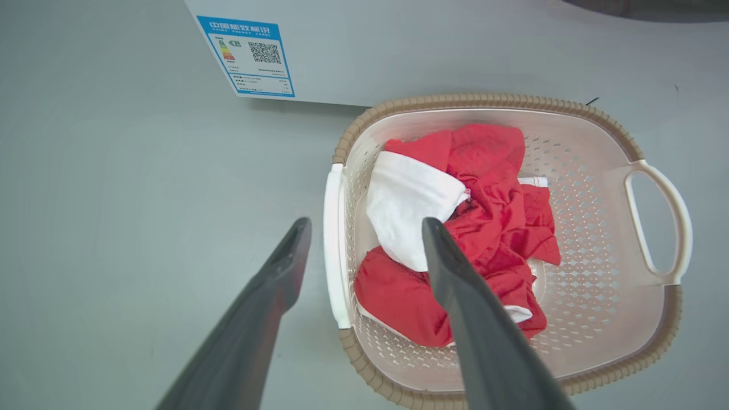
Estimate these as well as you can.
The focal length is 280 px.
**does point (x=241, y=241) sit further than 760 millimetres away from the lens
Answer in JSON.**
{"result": false}

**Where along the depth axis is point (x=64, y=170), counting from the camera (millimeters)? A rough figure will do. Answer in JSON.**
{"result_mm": 306}

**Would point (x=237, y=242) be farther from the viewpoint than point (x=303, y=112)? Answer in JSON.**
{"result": false}

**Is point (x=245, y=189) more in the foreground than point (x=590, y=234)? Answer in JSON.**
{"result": false}

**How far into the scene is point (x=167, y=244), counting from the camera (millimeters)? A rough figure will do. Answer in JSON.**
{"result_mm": 303}

